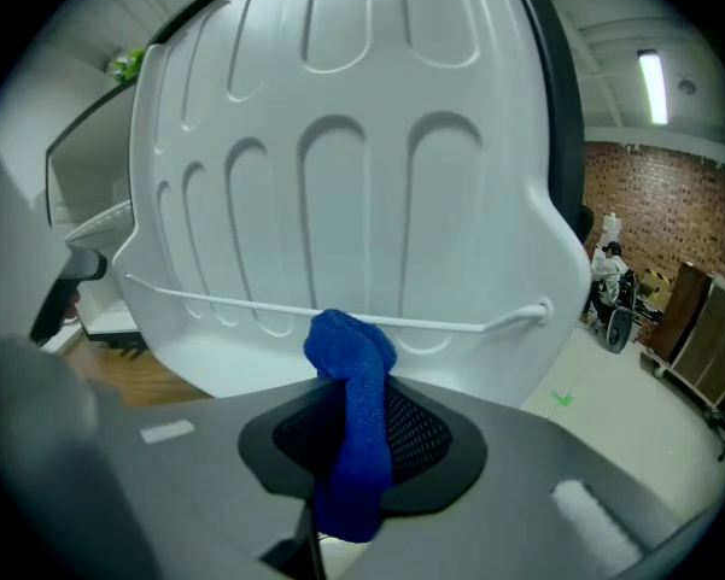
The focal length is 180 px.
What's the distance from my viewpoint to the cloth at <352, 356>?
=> Roughly 10.1cm.
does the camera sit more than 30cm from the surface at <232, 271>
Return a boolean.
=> False
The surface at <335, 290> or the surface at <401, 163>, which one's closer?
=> It looks like the surface at <401, 163> is nearer.
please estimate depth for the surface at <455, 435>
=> About 4.5cm.
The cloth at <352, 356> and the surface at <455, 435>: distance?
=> They're about 6.7cm apart.
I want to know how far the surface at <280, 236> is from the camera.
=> Roughly 10.2cm.
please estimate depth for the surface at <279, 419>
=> Maybe 5.3cm.
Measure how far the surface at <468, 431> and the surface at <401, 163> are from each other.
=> ~11.1cm
